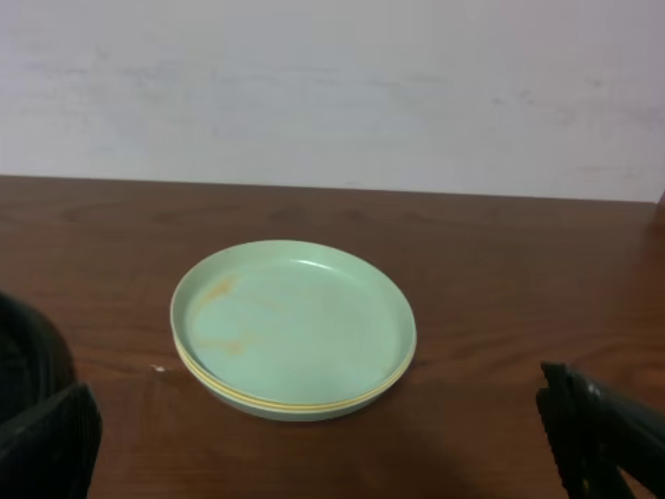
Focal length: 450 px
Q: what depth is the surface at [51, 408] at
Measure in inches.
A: 3.1 in or so.
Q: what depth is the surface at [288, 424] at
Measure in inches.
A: 11.1 in or so.
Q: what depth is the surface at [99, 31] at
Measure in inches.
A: 19.0 in or so.
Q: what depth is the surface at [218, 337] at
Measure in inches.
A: 13.0 in or so.
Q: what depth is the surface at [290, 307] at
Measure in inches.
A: 14.5 in or so.
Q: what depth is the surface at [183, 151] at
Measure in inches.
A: 22.2 in or so.
